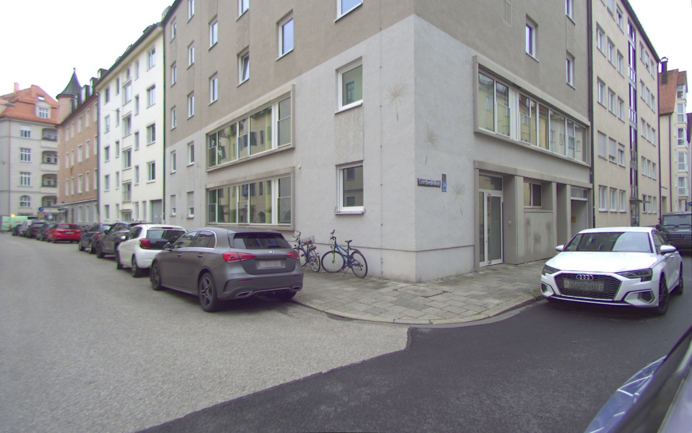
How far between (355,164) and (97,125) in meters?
37.0

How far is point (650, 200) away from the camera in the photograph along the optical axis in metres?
24.1

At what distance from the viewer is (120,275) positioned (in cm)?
992

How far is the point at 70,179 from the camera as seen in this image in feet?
147

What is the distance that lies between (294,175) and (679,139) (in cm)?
4767

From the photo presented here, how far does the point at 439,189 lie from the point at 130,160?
29016 millimetres

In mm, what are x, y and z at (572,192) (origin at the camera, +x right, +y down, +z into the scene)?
(9710, -815, 15044)

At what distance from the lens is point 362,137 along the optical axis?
968 centimetres

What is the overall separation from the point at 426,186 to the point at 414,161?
67 cm

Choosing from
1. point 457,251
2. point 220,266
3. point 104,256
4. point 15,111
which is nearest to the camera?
point 220,266

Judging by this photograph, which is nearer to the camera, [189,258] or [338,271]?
[189,258]

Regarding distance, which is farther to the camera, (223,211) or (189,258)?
(223,211)

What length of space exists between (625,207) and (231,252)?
2582cm

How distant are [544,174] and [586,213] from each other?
645 centimetres

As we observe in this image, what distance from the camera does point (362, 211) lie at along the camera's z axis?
9.60 m

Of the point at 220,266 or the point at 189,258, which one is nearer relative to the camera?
the point at 220,266

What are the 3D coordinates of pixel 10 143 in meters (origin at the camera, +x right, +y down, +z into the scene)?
(-55.14, -11.12, 59.70)

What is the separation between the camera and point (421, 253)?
333 inches

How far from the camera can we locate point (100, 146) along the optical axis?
3563 centimetres

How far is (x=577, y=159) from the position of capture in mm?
15515

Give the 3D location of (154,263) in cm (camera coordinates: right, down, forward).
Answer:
(-429, 112, 820)

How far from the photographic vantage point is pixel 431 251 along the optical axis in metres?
8.71

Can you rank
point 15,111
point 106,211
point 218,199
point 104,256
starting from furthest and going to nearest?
point 15,111 > point 106,211 > point 218,199 > point 104,256
